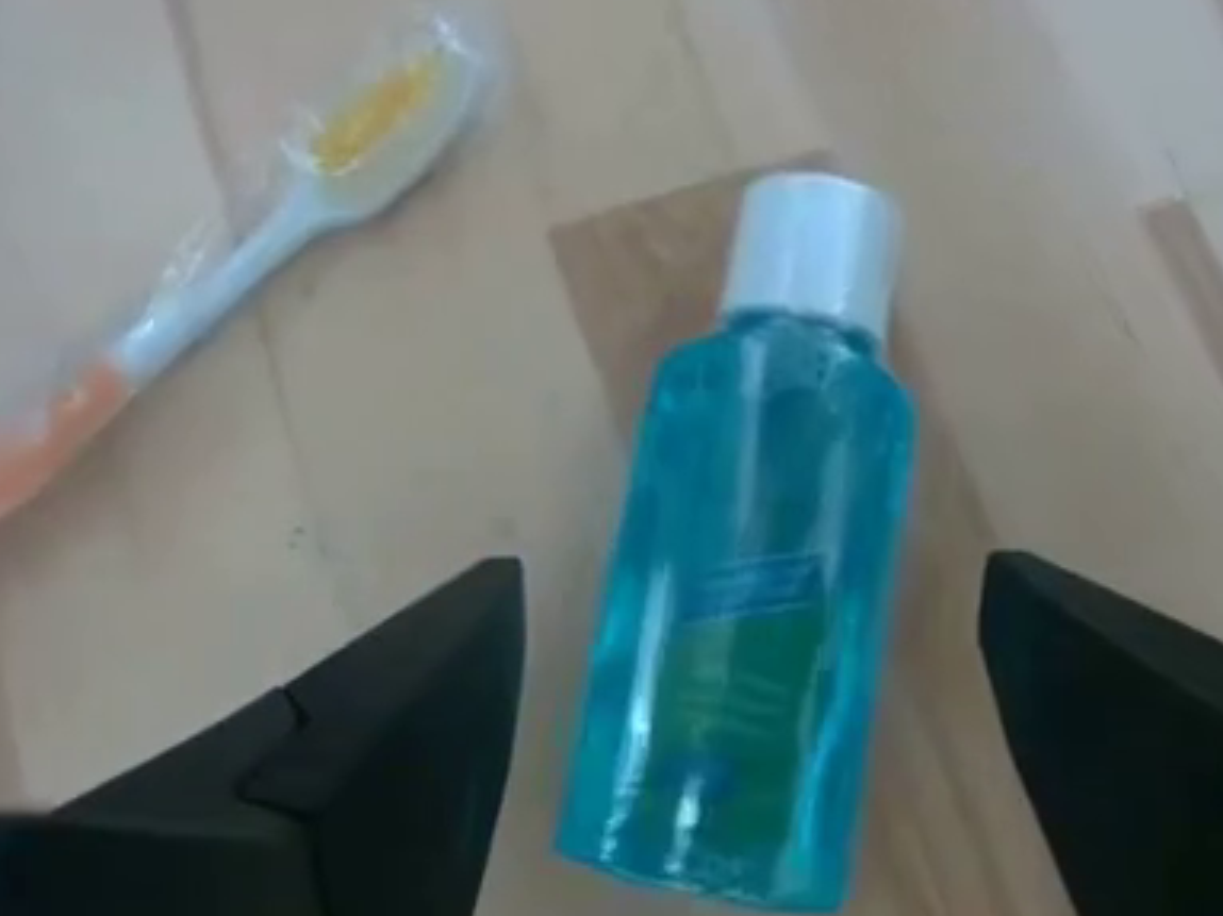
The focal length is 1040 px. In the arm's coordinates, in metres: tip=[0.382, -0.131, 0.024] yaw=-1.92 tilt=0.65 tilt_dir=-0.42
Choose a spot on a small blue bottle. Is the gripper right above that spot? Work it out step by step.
Small blue bottle: at (742, 623)
Spot straight below the gripper: (755, 602)
Error right in the image: about -0.002 m
Error up in the image: about -0.002 m
Image right, in the arm's axes = (cos(yaw), sin(yaw)) = (cos(-1.92), sin(-1.92)) = (-0.342, -0.940)
Image up, in the arm's axes = (-sin(yaw), cos(yaw)) = (0.940, -0.342)
Move = error right * image right + error up * image up = -0.002 * (-0.342, -0.940) + (-0.002) * (0.940, -0.342) = (-0.001, 0.003) m
New position = tip + move = (0.382, -0.131) + (-0.001, 0.003) = (0.381, -0.128) m
Length of the move = sqrt((-0.001)^2 + 0.003^2) = 0.003 m
Lined up (within 0.02 m)? 0.003 < 0.02, so yes
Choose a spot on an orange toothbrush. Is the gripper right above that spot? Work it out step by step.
Orange toothbrush: at (122, 387)
Spot straight below the gripper: (755, 602)
Error right in the image: about -0.082 m
Error up in the image: about 0.030 m
Image right, in the arm's axes = (cos(yaw), sin(yaw)) = (cos(-1.92), sin(-1.92)) = (-0.342, -0.940)
Image up, in the arm's axes = (-sin(yaw), cos(yaw)) = (0.940, -0.342)
Move = error right * image right + error up * image up = -0.082 * (-0.342, -0.940) + 0.030 * (0.940, -0.342) = (0.056, 0.067) m
New position = tip + move = (0.382, -0.131) + (0.056, 0.067) = (0.438, -0.064) m
Length of the move = sqrt(0.056^2 + 0.067^2) = 0.087 m
Lined up (within 0.02 m)? 0.087 >= 0.02, so no
